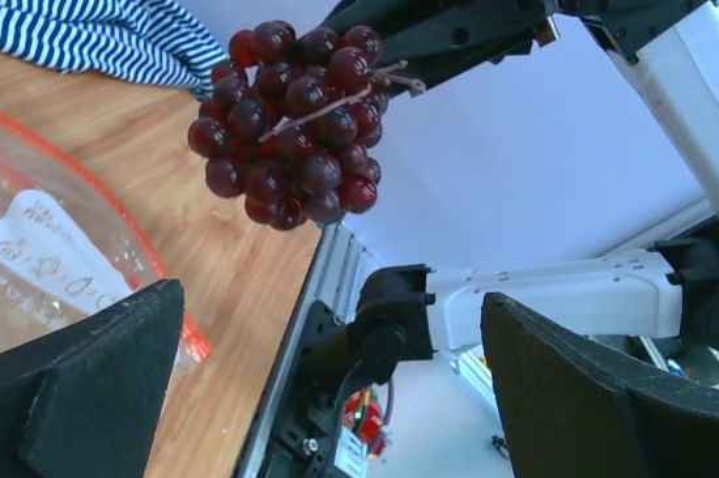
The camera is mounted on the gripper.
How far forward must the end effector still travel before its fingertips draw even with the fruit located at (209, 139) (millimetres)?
Still 93 millimetres.

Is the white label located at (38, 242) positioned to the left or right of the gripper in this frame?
Pretty sure it's left.

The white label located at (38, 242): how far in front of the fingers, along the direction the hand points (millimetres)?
Approx. 75 millimetres.

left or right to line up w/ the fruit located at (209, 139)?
Left, as far as I can tell.

